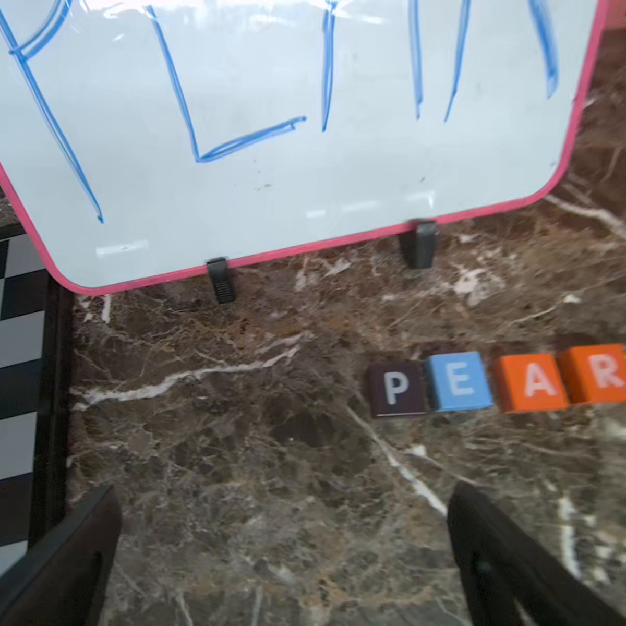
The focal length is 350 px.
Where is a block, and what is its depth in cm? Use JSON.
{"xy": [596, 368], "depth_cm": 20.3}
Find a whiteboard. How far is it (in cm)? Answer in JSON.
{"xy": [185, 131], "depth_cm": 20.0}
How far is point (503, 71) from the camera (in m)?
0.20
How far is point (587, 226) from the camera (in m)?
0.25
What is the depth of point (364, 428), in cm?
21.7
